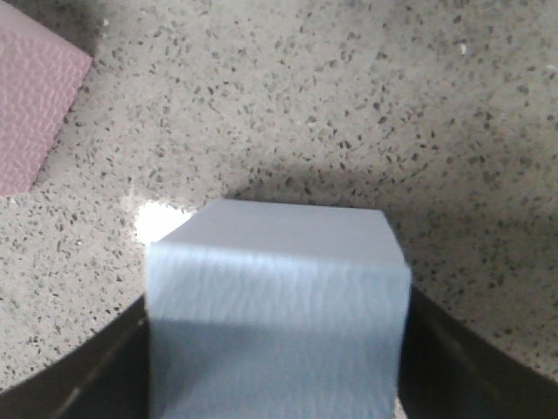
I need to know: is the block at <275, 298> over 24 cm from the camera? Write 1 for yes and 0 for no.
0
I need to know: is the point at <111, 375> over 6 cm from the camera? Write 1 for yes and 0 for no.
1
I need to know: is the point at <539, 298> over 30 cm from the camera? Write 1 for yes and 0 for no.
0
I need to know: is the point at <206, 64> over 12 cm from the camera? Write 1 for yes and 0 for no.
1
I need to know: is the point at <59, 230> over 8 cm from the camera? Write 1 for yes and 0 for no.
1
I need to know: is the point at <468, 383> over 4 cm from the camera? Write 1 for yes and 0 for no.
1
